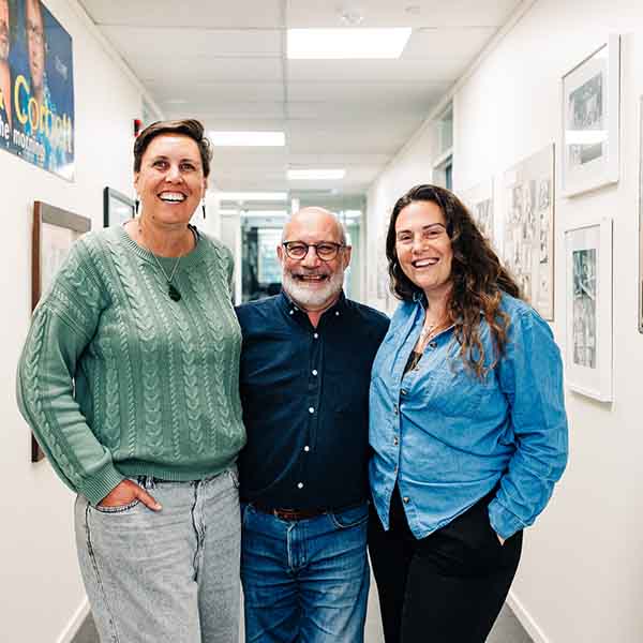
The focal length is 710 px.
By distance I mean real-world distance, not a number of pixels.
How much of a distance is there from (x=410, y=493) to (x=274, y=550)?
1.24ft

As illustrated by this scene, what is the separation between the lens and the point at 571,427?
99.7 inches

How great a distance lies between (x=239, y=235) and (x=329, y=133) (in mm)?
6529

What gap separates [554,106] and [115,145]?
2.17m

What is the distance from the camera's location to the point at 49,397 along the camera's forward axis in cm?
137

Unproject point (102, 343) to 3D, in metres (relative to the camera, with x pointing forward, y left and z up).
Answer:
(1.41, 0.43, -0.04)

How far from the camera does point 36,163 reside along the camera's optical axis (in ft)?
8.03

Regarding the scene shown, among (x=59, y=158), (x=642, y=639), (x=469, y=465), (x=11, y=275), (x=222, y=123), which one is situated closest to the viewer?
(x=469, y=465)

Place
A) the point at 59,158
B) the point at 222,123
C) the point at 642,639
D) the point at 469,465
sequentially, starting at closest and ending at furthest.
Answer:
1. the point at 469,465
2. the point at 642,639
3. the point at 59,158
4. the point at 222,123

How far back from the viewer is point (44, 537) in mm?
2564

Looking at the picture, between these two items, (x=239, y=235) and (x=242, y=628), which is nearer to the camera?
(x=242, y=628)

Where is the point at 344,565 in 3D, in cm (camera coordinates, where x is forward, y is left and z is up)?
(172, -6, -59)

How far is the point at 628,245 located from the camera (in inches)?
79.3

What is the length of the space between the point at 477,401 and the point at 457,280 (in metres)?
0.29

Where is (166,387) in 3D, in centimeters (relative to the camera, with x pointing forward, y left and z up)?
(144, 31, -13)

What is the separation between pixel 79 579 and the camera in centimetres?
300

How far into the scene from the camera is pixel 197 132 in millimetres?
1551

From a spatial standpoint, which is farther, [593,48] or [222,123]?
[222,123]

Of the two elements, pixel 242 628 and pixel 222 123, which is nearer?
pixel 242 628

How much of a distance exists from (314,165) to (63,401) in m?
6.66

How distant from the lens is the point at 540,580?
9.23 feet

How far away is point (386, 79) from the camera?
4344mm

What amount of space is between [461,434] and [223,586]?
2.03 ft
